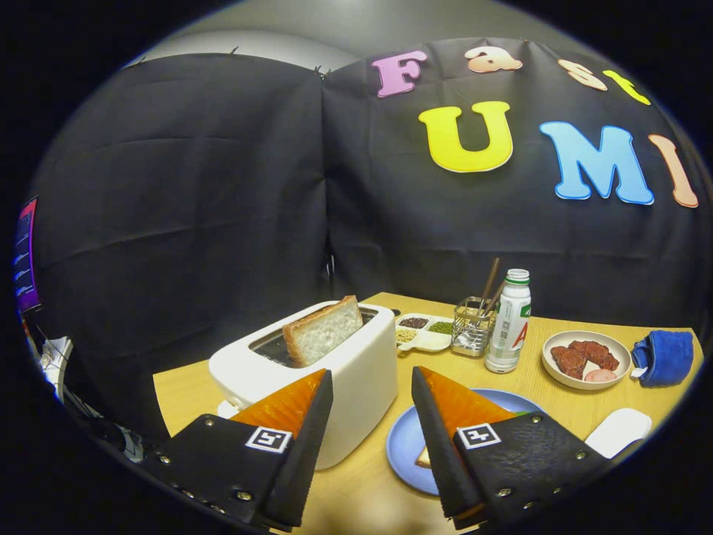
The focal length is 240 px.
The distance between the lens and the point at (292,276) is one hundred two centimetres.
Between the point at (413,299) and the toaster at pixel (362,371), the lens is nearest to the toaster at pixel (362,371).
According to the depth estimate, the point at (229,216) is eighty centimetres from the camera.
